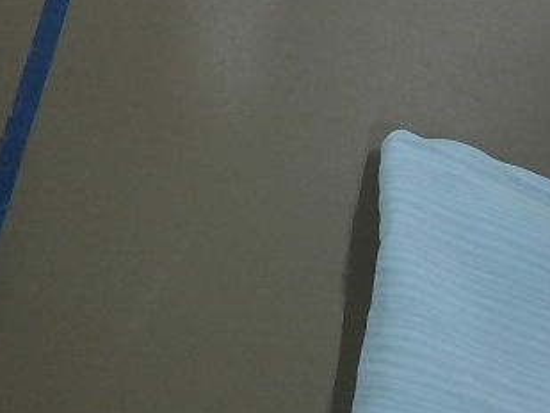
Measured from the camera, the surface at 162,175 is 14.1 inches away.
The surface at 531,219 sits 16.2 inches from the camera.
Looking through the camera, the surface at 344,198 is about 15.1 inches away.
Depth-wise, of the surface at 15,330 and the surface at 549,397, the nearer is the surface at 15,330.
The 3D distance between the surface at 344,198 and the surface at 463,145 comes to 2.9 inches.
